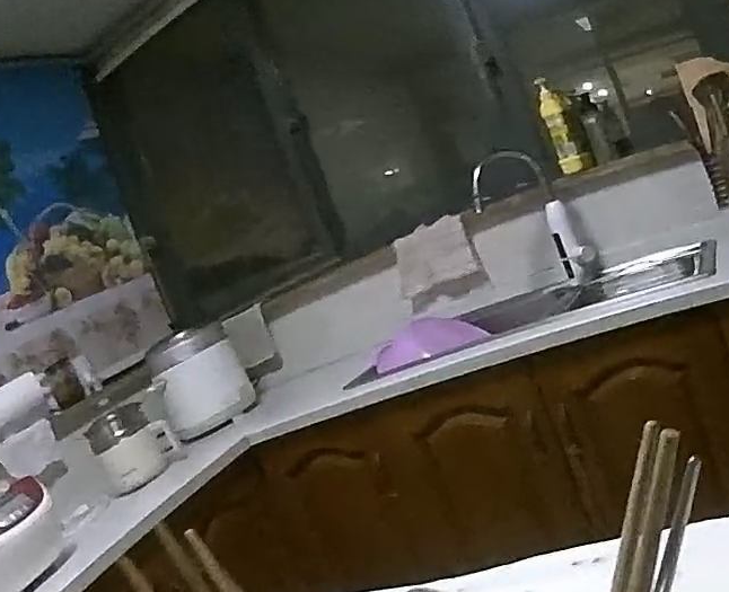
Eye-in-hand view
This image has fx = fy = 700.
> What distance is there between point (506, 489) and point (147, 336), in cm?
152.3 centimeters
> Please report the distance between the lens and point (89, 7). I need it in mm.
2161 millimeters
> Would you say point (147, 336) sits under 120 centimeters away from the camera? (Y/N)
N
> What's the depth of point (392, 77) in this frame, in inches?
81.0 inches
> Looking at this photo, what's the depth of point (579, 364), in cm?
121.2 centimeters
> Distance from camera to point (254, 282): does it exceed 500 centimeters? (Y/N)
N
